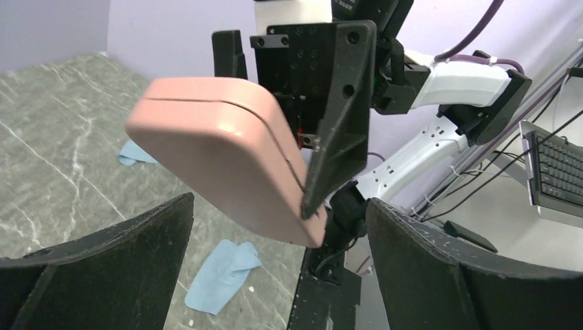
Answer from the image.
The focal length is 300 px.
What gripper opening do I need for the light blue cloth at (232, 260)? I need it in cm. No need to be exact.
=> Roughly 7 cm.
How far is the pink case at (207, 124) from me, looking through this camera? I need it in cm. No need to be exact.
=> About 12 cm.
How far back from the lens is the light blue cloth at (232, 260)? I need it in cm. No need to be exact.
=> Maybe 50 cm.
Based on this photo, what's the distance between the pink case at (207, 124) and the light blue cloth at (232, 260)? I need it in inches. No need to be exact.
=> I'd say 17 in.
